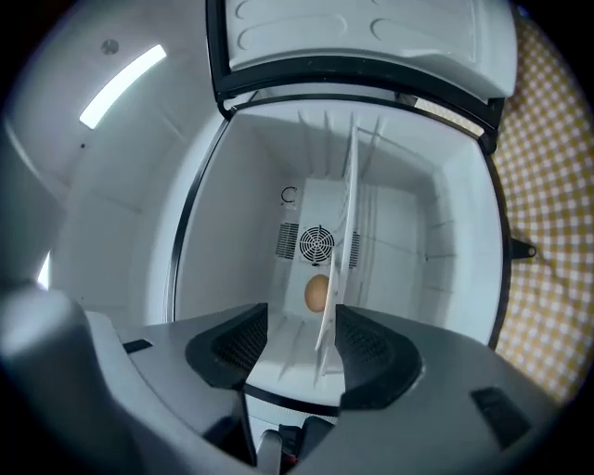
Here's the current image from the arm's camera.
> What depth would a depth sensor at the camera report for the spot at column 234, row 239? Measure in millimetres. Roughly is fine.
236
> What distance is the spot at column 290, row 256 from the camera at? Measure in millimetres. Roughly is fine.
334
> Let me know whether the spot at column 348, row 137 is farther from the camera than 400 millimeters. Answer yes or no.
no
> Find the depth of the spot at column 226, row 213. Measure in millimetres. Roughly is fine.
214
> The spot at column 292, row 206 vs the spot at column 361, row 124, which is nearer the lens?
spot at column 361, row 124
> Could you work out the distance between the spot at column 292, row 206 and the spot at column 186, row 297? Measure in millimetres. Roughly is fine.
292
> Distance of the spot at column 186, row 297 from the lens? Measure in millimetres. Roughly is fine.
153
